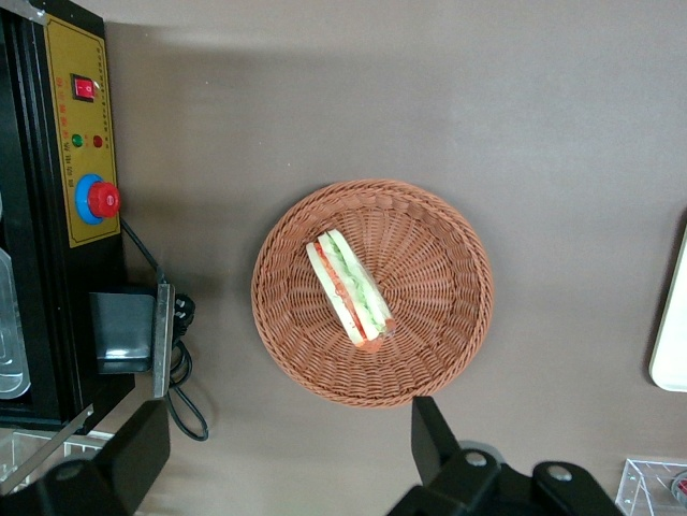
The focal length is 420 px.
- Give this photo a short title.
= Sandwich in a wicker basket
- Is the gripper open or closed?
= The gripper looks open, with its two black fingers spread wide apart.
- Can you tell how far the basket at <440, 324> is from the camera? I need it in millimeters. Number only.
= 553
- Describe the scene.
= A triangular sandwich lies in a round brown wicker basket on a plain grey surface. To the left is a black machine with a yellow control panel, a red button and a coiled black cable. A white object and a clear container are partly visible at the right edge, and black gripper parts show at the bottom.
